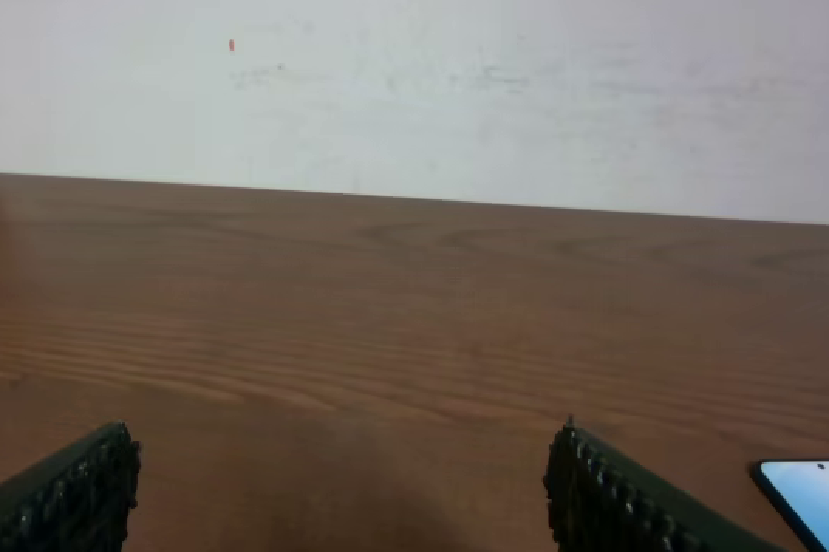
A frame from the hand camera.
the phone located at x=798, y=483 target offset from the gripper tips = right: 248 millimeters, then down: 151 millimeters, then forward: 125 millimeters
